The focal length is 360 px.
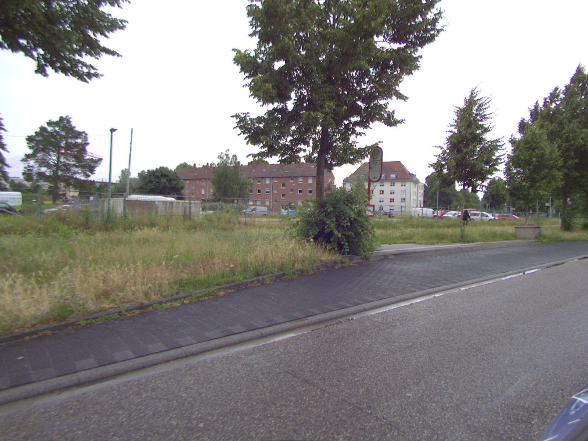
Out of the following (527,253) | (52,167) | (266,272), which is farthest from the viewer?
(52,167)

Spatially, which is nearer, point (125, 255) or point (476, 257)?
point (125, 255)

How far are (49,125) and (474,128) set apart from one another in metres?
72.9

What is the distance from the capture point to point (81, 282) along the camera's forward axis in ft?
19.4

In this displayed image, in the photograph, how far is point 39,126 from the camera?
215ft

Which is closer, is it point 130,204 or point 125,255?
point 125,255

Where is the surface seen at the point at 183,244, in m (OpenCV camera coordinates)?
(-2.74, 0.57, 9.07)

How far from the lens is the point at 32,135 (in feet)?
211

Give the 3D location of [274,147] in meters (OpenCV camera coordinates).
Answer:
(-0.54, -1.97, 10.15)

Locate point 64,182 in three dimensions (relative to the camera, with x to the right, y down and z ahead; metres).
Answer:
(-41.74, -6.61, 65.89)

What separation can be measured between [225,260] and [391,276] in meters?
3.76

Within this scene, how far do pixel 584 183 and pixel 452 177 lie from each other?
22290 millimetres

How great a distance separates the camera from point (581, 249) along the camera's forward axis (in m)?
17.2

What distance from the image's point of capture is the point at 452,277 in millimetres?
8444

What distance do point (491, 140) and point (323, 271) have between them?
46.9 ft

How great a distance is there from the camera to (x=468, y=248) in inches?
584

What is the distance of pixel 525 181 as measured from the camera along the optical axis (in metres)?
23.2

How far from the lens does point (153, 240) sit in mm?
9738

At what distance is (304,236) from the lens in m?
10.6

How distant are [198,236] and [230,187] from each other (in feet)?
216

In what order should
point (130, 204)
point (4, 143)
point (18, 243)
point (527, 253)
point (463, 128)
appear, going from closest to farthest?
1. point (18, 243)
2. point (527, 253)
3. point (463, 128)
4. point (130, 204)
5. point (4, 143)

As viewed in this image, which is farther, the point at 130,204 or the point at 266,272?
the point at 130,204

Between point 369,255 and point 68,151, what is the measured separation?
7056 centimetres
